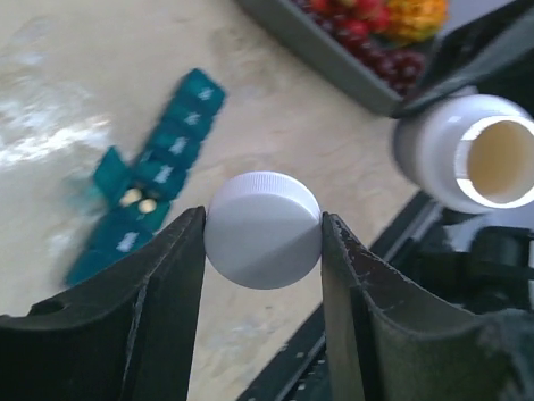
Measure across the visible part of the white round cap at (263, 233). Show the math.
Physical size ≈ 3.9 cm
Endpoints: (263, 172), (263, 289)
Size in the image = 289 - 172 = 117 px
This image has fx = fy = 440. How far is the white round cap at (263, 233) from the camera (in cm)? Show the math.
Distance = focal length · physical size / size in the image = 440 · 3.9 / 117 = 14.7 cm
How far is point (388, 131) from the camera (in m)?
0.618
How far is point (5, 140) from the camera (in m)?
0.288
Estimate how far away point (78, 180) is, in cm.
31.5
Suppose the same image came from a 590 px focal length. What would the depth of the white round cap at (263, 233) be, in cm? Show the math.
Distance = focal length · physical size / size in the image = 590 · 3.9 / 117 = 19.7 cm
